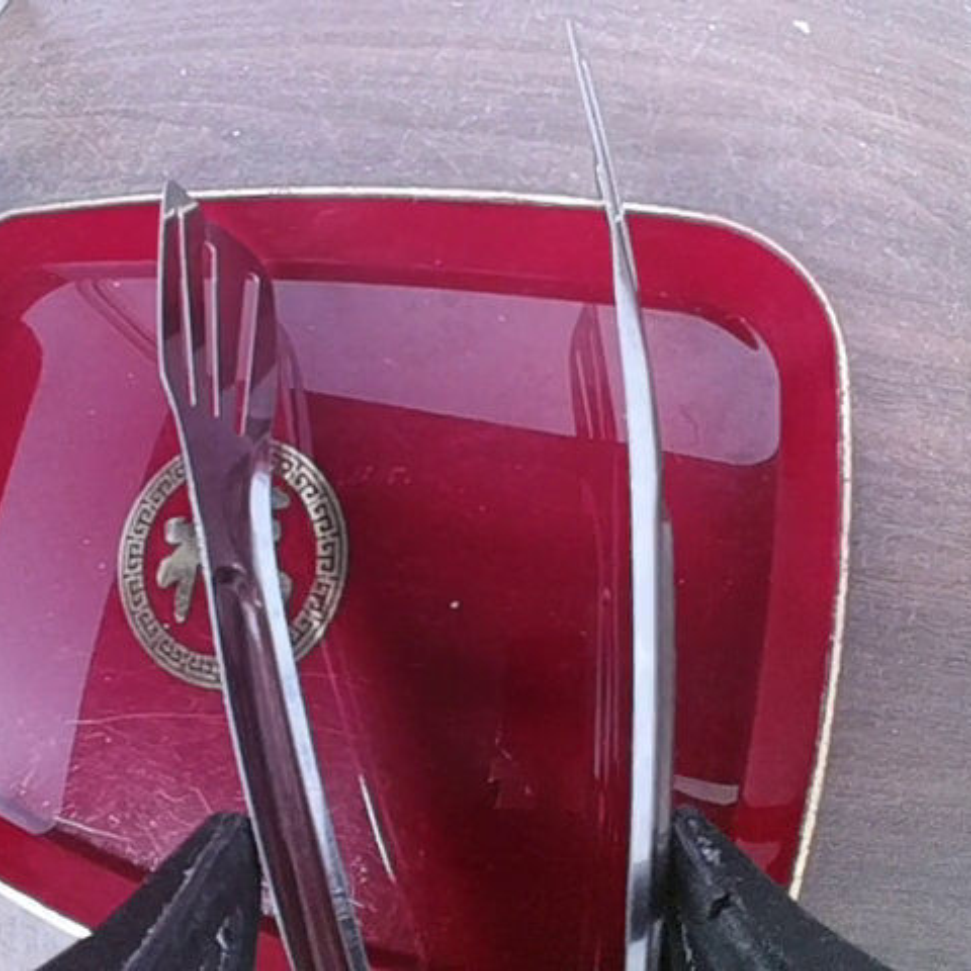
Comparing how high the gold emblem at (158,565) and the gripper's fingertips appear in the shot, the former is higher.
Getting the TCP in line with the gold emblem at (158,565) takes 6 centimetres left and 1 centimetre up.
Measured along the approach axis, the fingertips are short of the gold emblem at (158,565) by 6 centimetres.
